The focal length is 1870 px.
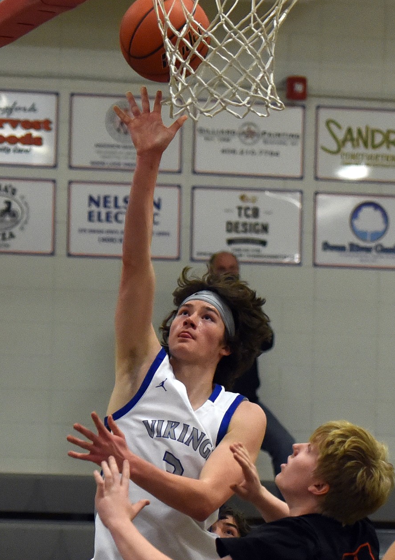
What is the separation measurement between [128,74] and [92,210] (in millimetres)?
1047

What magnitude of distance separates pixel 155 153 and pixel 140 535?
1.51 m

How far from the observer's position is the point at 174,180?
546 inches

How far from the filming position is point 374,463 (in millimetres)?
4501

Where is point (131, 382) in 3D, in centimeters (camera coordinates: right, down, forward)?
(-19, 30, 542)

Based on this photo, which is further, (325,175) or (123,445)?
(325,175)

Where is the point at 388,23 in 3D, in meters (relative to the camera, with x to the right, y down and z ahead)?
(1.46, -1.96, 14.29)

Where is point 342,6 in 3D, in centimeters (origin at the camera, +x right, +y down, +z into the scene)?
(110, -207, 1418)

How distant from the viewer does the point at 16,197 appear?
13670mm

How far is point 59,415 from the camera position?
13556mm

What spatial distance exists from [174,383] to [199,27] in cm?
183

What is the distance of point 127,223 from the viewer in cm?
524

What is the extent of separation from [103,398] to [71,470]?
57 cm

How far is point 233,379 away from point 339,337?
785cm

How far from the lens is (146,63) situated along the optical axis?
6.90m

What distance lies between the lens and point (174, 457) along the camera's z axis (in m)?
5.31

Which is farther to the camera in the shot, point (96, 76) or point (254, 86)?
point (96, 76)

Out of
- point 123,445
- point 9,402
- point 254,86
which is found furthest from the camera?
point 9,402

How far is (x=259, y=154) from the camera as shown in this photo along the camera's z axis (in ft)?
45.9

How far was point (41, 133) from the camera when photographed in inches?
541

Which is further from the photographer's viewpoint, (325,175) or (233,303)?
(325,175)

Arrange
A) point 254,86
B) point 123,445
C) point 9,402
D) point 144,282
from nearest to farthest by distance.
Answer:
1. point 123,445
2. point 144,282
3. point 254,86
4. point 9,402

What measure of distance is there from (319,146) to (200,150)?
0.92 m
